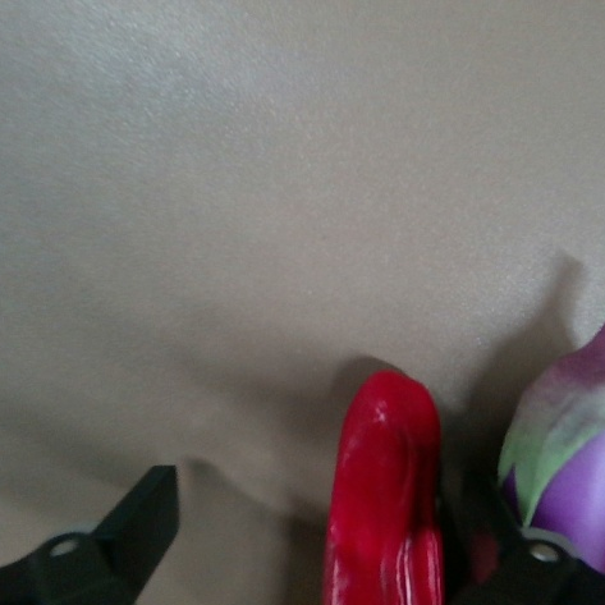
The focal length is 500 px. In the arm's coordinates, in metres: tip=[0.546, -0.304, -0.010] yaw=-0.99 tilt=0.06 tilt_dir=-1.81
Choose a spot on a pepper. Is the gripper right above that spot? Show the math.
Pepper: at (383, 546)
Spot straight below the gripper: (320, 499)
Error right in the picture ≈ 0.017 m
Error up in the picture ≈ 0.003 m
Picture right, in the arm's axes = (cos(yaw), sin(yaw)) = (cos(-0.99), sin(-0.99)) = (0.549, -0.836)
Picture up, in the arm's axes = (-sin(yaw), cos(yaw)) = (0.836, 0.549)
Move = error right * picture right + error up * picture up = 0.017 * (0.549, -0.836) + 0.003 * (0.836, 0.549) = (0.012, -0.013) m
New position = tip + move = (0.546, -0.304) + (0.012, -0.013) = (0.558, -0.317) m
Length of the move = sqrt(0.012^2 + (-0.013)^2) = 0.018 m
Lined up (within 0.02 m)? 0.018 < 0.02, so yes
